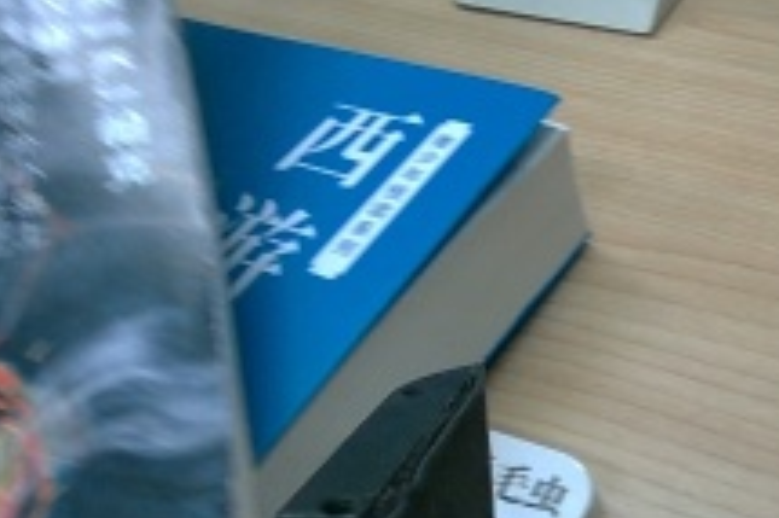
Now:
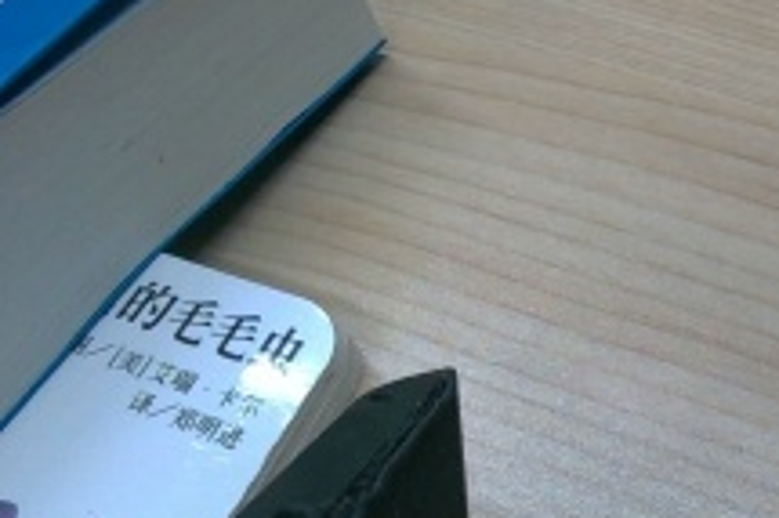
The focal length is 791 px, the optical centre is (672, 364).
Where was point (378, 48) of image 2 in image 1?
[585, 239]
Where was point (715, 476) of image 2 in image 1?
out of view
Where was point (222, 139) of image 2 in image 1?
[488, 323]
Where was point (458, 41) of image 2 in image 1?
[647, 232]
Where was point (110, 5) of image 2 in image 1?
[446, 239]
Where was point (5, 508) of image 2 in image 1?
out of view
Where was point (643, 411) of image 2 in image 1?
out of view
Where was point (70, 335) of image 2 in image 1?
hidden
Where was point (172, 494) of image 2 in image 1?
out of view
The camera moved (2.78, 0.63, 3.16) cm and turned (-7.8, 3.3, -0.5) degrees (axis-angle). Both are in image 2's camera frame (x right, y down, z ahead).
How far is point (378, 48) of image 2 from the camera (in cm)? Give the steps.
In image 1: (585, 239)
Lens distortion: small
Corrected for the turn = (585, 239) rotated by (7.8, -3.3, 0.5) degrees = (537, 123)
Shift in x = 537 - 378 = 159 px
Pixels from centre = 537 - 672 = -135 px
Depth = (focal length * move right - pixels from centre * move ahead) / shift = (791 * 2.78 - (-135) * 3.16) / 159 = (2198.98 - (-426.6)) / 159 = 2625.58 / 159 = 16.5 cm
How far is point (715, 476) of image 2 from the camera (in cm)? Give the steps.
In image 1: out of view, so can't triangulate
Depth ~ 12.0 cm
